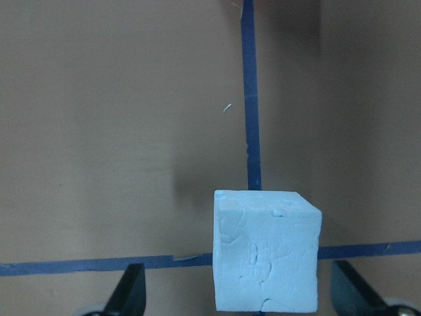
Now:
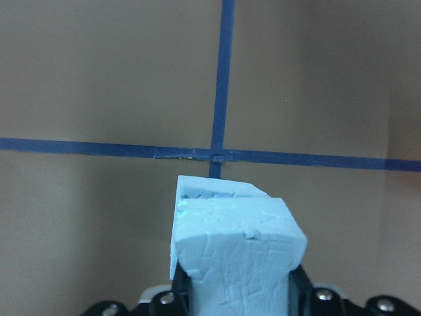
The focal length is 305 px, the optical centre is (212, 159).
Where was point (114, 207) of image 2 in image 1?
out of view
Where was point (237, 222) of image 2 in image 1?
moved
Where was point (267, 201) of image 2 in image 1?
moved
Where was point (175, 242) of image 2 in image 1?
moved
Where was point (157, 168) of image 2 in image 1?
out of view
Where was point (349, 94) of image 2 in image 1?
out of view
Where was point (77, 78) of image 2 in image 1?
out of view
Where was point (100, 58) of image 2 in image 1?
out of view
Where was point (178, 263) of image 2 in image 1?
moved
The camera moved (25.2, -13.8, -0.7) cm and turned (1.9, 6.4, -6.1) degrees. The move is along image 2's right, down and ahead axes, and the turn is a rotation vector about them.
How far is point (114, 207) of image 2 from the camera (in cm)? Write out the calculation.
In image 1: out of view, so can't triangulate
Estimated depth ≈ 24.6 cm
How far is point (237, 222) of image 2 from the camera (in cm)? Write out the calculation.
In image 1: it moved, so can't triangulate
Estimated depth ≈ 13.8 cm
